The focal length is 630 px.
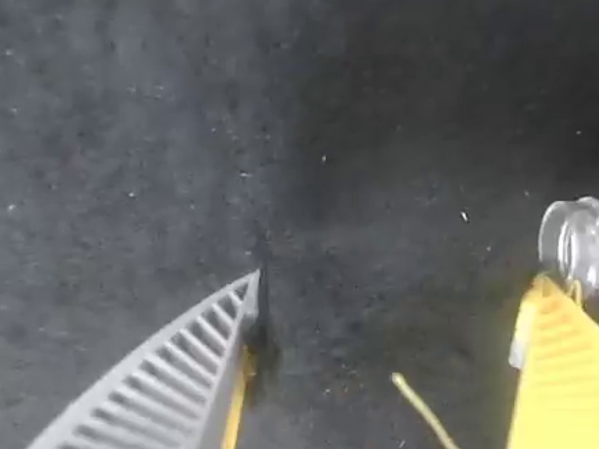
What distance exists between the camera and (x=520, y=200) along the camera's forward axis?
136 millimetres

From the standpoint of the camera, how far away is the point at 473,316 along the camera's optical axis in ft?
0.499

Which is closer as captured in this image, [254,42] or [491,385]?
[254,42]

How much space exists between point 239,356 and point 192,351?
0.033 feet

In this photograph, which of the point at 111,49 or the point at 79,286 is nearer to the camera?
the point at 111,49

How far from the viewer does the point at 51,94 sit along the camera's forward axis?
0.419 ft

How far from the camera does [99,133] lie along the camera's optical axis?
132 mm

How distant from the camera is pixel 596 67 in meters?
0.120

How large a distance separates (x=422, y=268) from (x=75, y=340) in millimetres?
87

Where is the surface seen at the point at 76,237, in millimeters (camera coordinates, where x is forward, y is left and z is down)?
(144, 50, 3)

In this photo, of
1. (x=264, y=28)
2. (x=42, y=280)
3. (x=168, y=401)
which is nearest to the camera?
(x=168, y=401)

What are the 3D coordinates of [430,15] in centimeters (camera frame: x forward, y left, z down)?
(11.7, -2.5, -4.0)

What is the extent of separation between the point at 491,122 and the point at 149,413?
3.34 inches

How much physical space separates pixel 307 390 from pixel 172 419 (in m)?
0.078

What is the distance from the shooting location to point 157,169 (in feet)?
0.444

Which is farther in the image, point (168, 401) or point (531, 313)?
point (531, 313)

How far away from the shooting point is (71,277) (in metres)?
0.150

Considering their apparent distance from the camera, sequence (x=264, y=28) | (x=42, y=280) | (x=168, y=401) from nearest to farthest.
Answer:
(x=168, y=401), (x=264, y=28), (x=42, y=280)

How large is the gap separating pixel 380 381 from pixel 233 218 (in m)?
0.060

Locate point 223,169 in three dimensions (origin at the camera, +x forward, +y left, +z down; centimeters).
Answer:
(13.5, 1.6, -1.2)

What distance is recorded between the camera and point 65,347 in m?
0.161

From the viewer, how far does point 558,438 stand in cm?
8.7

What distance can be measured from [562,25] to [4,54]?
10.7 centimetres
